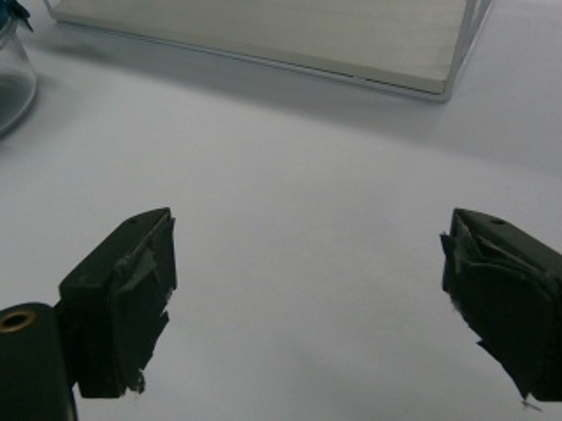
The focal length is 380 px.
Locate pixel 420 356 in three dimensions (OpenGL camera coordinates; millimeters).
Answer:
(57, -60, -156)

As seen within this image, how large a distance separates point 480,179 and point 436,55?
0.100 meters

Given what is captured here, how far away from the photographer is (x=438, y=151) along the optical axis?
22.2 centimetres

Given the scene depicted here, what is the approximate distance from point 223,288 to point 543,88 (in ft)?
0.772

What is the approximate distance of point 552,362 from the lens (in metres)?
0.069

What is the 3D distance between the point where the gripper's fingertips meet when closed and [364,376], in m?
0.078

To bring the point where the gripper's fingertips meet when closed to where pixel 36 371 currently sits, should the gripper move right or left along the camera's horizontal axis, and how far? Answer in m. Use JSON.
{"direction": "left", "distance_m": 0.042}

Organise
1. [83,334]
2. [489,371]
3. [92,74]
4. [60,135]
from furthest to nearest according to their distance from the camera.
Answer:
[92,74] > [60,135] > [489,371] > [83,334]

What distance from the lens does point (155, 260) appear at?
8.6cm

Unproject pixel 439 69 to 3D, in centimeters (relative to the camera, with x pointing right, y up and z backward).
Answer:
(10.2, 9.1, -24.5)

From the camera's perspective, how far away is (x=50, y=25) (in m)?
0.387

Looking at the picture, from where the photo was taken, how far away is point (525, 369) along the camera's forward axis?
0.239 feet

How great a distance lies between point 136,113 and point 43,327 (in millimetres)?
243

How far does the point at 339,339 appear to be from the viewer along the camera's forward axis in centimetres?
16.4

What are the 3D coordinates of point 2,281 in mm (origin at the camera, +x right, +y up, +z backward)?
(-148, -38, -199)

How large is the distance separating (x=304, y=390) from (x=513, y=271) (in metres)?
0.106

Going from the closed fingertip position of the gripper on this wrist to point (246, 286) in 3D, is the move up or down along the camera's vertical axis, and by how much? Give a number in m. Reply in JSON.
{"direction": "down", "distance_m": 0.030}

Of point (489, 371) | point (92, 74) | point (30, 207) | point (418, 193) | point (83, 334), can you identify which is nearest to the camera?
point (83, 334)

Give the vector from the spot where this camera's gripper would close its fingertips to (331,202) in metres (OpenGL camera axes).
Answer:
(0.020, 0.011, -0.096)

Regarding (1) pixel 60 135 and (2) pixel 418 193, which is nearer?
(2) pixel 418 193

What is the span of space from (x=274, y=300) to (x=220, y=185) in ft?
0.266

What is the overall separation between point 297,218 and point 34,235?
151 mm

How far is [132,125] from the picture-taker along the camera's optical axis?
10.58 inches

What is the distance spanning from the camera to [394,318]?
16.7cm

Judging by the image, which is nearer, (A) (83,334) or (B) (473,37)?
(A) (83,334)

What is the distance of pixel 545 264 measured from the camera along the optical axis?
0.070 metres

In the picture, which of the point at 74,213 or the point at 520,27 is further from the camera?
the point at 520,27
